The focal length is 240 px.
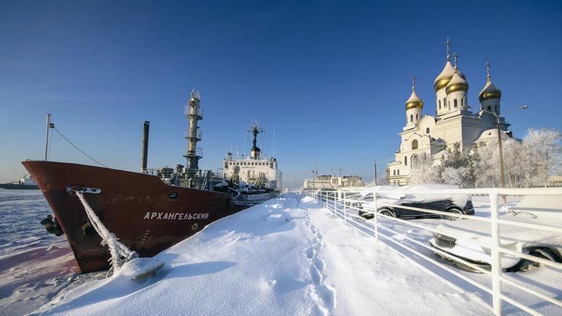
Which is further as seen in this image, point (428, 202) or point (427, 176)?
point (427, 176)

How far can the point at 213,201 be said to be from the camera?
409 inches

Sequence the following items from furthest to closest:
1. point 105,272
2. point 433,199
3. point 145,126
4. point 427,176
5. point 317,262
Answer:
point 427,176, point 145,126, point 433,199, point 105,272, point 317,262

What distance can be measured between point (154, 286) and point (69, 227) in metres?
4.97

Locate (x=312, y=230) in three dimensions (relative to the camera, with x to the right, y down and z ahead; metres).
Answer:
(0.86, 2.00, 6.50)

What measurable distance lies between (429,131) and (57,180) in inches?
2151

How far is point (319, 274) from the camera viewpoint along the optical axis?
339cm

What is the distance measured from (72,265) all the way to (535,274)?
10920 mm

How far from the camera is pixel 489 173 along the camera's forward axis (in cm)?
2786

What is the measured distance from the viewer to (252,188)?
20250mm

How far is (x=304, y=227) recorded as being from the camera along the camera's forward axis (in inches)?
268

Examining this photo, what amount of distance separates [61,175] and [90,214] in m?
1.32

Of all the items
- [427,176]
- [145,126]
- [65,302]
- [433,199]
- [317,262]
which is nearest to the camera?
[65,302]

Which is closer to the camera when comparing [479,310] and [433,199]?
[479,310]

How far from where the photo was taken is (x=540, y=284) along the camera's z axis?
8.43 ft

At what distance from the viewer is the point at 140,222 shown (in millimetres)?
7141

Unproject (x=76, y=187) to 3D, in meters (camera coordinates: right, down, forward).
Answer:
(-5.26, 0.77, 6.05)

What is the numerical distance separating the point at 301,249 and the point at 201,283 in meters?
2.05

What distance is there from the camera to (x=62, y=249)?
962 centimetres

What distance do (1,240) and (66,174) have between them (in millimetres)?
9711

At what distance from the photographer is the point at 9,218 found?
1836 centimetres

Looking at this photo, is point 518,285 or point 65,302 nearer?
point 518,285

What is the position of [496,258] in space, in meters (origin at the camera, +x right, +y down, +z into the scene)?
(1.84, 0.86, 2.02)
